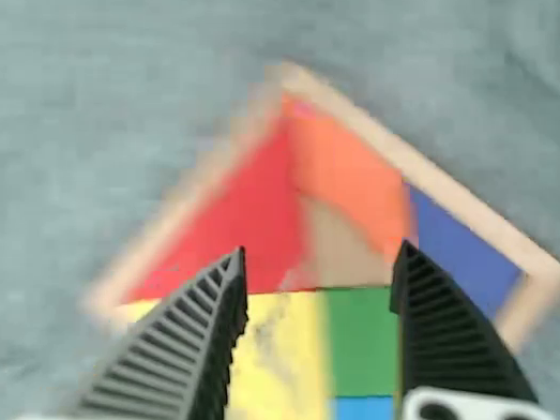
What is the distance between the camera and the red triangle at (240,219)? approximately 17.8 centimeters
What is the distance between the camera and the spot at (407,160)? approximately 17.3 centimeters
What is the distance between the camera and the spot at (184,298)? approximately 10.4 centimeters
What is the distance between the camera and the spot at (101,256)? approximately 19.1 centimeters
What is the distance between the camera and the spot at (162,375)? approximately 8.7 centimeters
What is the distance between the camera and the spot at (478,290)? approximately 16.7 centimeters
